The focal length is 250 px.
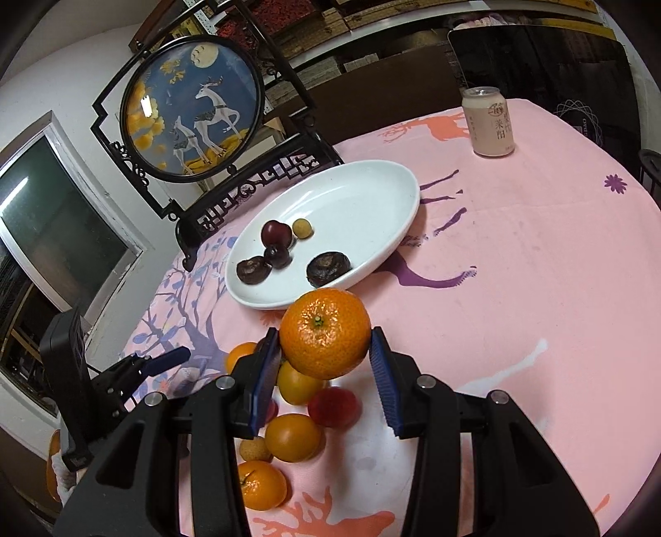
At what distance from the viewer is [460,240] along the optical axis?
208 millimetres

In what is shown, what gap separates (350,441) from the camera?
0.141 m

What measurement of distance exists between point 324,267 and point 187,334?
24.2 centimetres

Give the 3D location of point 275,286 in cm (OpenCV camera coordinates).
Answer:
(-5.8, 1.9, 28.4)

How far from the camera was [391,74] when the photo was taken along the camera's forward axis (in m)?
0.780

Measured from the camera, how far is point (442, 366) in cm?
14.8

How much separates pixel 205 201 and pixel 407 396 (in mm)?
532

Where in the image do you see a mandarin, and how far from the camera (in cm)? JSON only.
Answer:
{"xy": [325, 333], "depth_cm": 10.4}

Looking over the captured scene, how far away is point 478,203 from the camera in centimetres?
22.4

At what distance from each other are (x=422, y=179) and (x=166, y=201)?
56.31 inches

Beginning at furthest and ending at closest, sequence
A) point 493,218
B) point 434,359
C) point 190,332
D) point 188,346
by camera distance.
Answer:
point 190,332 > point 188,346 > point 493,218 > point 434,359

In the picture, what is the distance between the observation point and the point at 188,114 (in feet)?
1.183

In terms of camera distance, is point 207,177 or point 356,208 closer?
point 356,208

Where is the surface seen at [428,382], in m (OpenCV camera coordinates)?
(0.034, 0.037, 0.074)

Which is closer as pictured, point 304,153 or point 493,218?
point 493,218

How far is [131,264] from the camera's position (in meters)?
1.100

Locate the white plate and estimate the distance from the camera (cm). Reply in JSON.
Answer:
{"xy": [372, 194], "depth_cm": 31.9}

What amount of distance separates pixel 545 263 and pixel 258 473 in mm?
256

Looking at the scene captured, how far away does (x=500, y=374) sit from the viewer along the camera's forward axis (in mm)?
122
